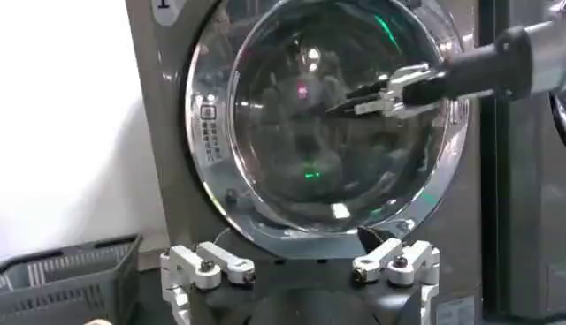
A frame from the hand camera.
Q1. Point (63, 133) is how far from the camera, in m? Return JSON.
A1. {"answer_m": 1.142}

Q2. Point (73, 19) is how far from the camera, in m? Return JSON.
A2. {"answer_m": 1.085}

Q3. Point (23, 280) is how far from the camera, in m? Return JSON.
A3. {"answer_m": 1.054}

Q4. Point (224, 151) is how far from the camera, in m? Return JSON.
A4. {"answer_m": 0.461}

